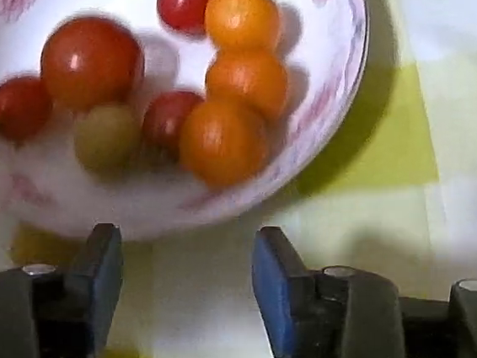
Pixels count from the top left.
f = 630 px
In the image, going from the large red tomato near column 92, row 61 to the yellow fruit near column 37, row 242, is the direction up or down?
Down
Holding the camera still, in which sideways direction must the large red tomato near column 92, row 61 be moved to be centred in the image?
Right
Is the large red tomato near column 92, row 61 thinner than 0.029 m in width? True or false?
False
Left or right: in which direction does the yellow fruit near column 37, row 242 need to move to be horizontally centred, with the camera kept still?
Right
